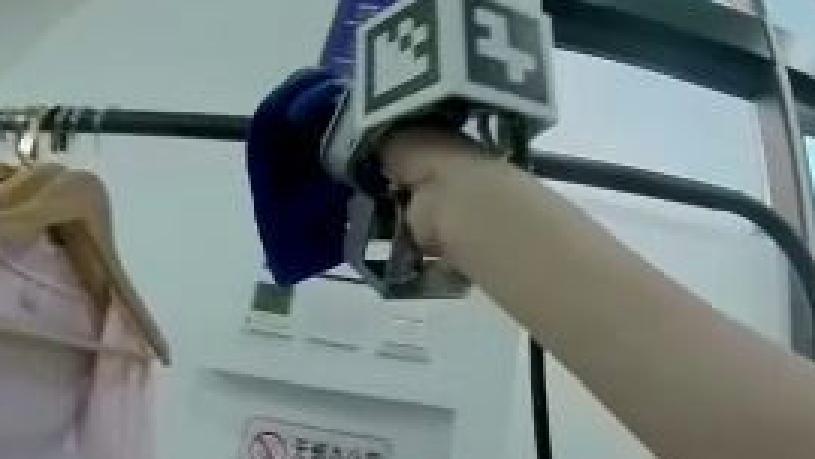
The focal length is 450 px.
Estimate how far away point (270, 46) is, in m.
0.849
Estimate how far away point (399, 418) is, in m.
0.732
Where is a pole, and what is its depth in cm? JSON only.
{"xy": [152, 128], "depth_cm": 36.9}
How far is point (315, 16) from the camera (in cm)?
86.8
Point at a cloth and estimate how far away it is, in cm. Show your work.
Location: (294, 179)
Edge pixels: (293, 74), (304, 279)
Size in the image = sqrt((304 - 293)^2 + (279 - 74)^2) = 205 px
Real size: about 14.3 cm
Distance = focal length * real size / size in the image = 450 * 14.3 / 205 = 31.4 cm
